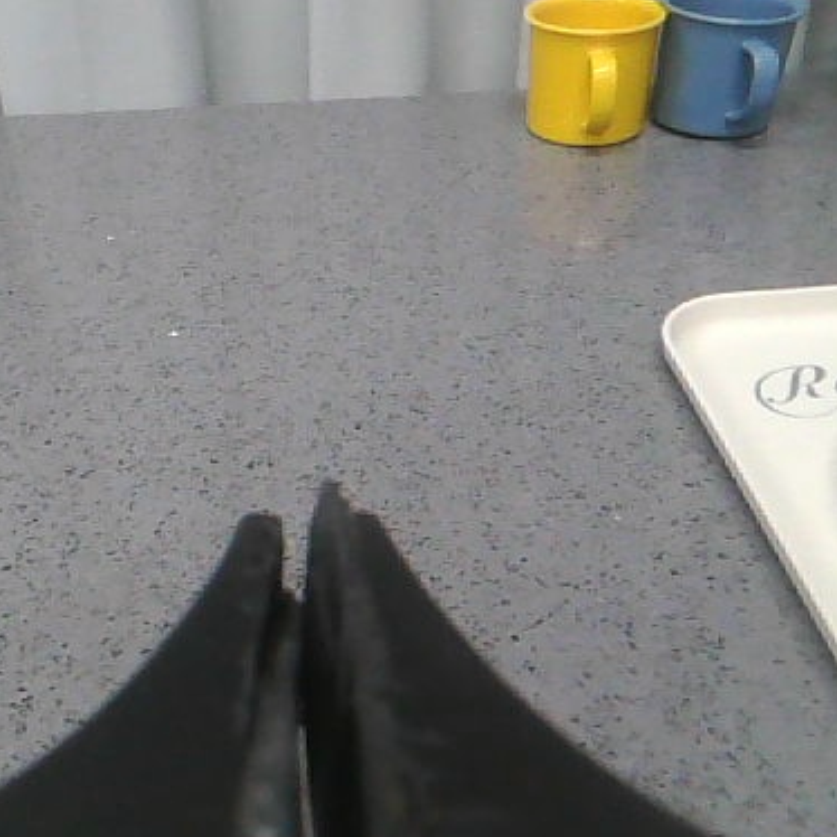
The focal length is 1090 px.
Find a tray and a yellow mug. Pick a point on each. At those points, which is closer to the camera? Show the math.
Tray: pixel (777, 368), depth ≈ 42.4 cm
Yellow mug: pixel (594, 39), depth ≈ 58.4 cm
Comparison: 42.4 < 58.4
Closer to the camera: tray
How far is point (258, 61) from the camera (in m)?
0.712
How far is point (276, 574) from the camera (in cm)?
10.9
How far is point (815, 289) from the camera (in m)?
0.451
